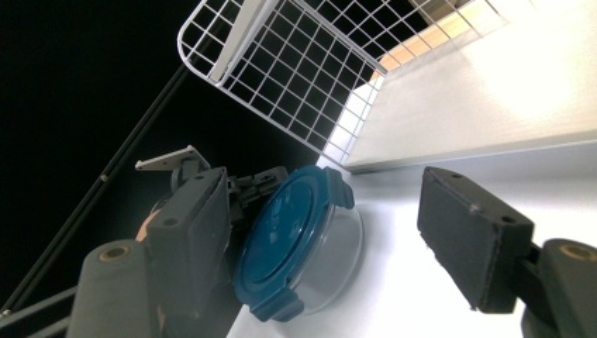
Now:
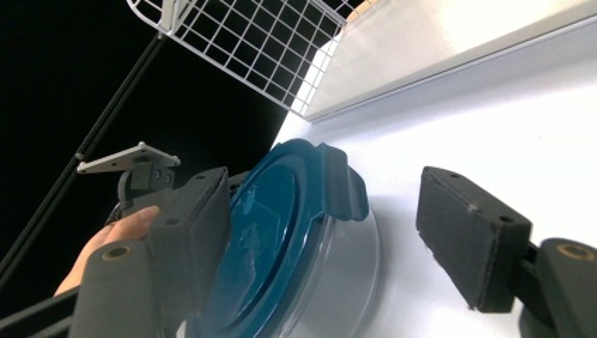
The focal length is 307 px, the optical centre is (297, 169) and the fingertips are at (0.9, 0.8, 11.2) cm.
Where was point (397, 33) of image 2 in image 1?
[452, 96]
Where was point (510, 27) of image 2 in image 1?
out of view
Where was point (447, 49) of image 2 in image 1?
[517, 129]
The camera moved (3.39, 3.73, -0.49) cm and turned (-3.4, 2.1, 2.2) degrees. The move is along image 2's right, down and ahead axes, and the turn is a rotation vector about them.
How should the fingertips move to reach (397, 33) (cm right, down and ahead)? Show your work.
Same point in image 1: (452, 96)
Lens distortion: small
Without the rotation = (452, 96) rotated by (3.4, -2.1, -2.2) degrees = (437, 72)
Parallax in x = 437 − 397 = 40 px
Pixels from centre = 437 − 297 = 140 px
Depth = (focal length × move right − pixels from centre × move ahead) ÷ parallax = (307 × 3.39 − 140 × (-0.49)) ÷ 40 = (1040.73 − (-68.6)) ÷ 40 = 1109.33 ÷ 40 = 27.7 cm
Right of the camera ≈ 9.2 cm
Down from the camera ≈ -12.5 cm
Offset = (right, down, depth) − fingertips = (9.2, -12.5, 27.7) − (0.9, 0.8, 11.2) = (8.3, -13.3, 16.5) cm
Would the fingertips close on that exact spot? no
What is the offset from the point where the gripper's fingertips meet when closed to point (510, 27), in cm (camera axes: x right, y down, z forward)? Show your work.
Same point in image 1: out of view, so can't triangulate
Depth ≈ 16.6 cm
Right of the camera ≈ 11.7 cm
Down from the camera ≈ -7.8 cm
Offset = (right, down, depth) − fingertips = (11.7, -7.8, 16.6) − (0.9, 0.8, 11.2) = (10.8, -8.6, 5.4) cm
Would the fingertips close on that exact spot? no
